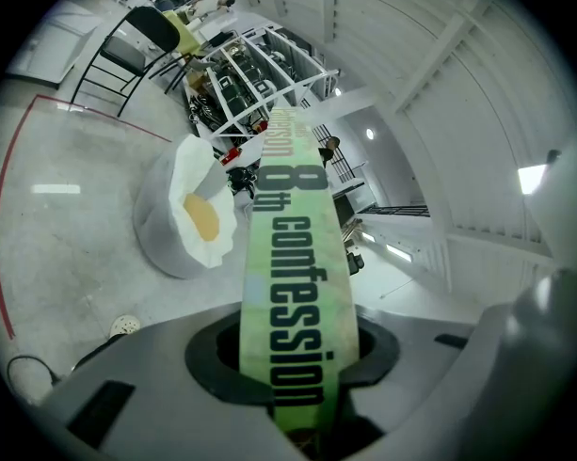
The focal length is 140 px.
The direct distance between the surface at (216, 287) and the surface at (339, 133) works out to 29.5 ft.
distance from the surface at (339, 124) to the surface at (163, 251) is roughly 30.6 ft
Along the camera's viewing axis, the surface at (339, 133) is 22.3 ft out.
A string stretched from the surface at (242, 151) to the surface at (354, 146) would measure 24.8 ft.
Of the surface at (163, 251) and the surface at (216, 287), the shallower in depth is the surface at (163, 251).
